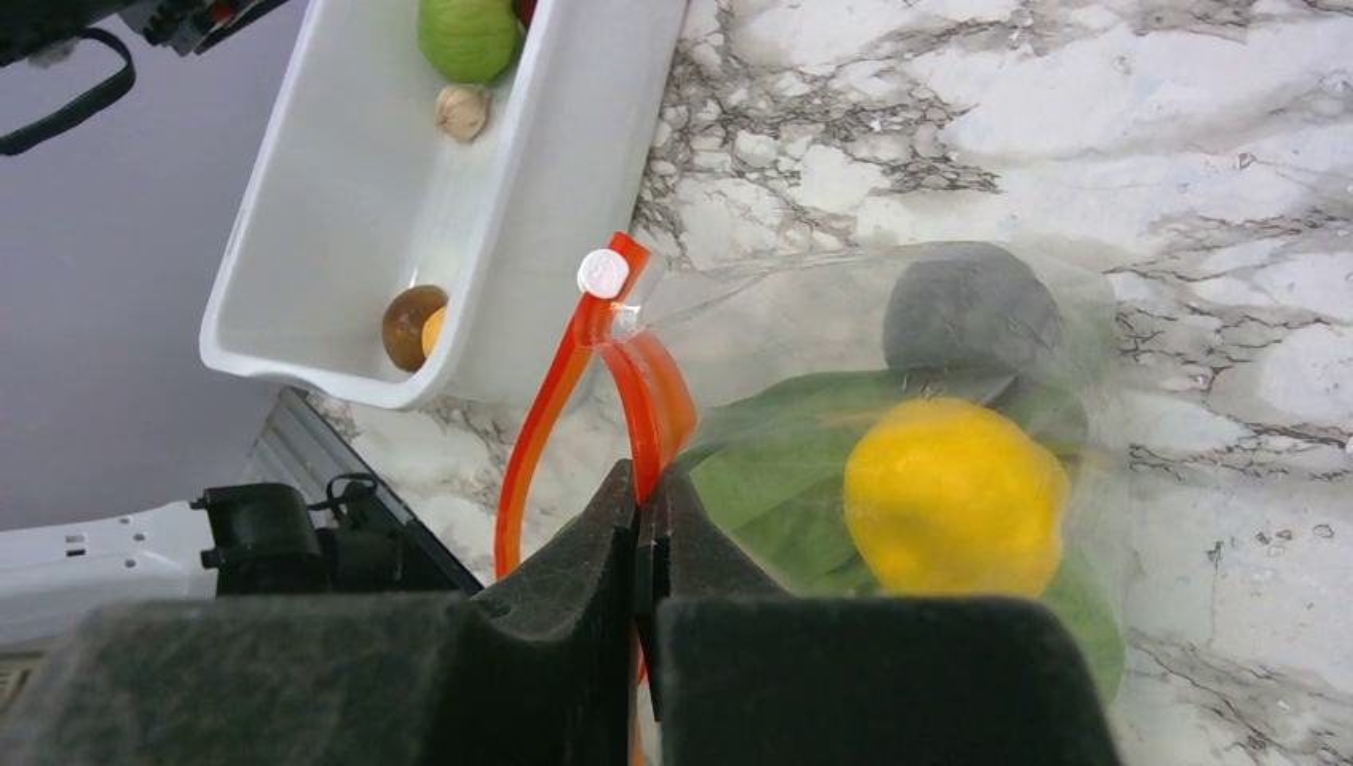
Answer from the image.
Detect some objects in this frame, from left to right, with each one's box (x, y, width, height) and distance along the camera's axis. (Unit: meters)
- white plastic bin: [199, 0, 485, 409], 0.604 m
- brown kiwi: [381, 286, 67, 86], 0.578 m
- garlic bulb: [436, 85, 54, 57], 0.614 m
- green leaf: [691, 373, 214, 160], 0.275 m
- green leaf: [726, 472, 132, 120], 0.263 m
- green leaf: [803, 554, 83, 43], 0.258 m
- yellow fruit: [844, 397, 225, 200], 0.241 m
- green leaf: [997, 380, 91, 78], 0.306 m

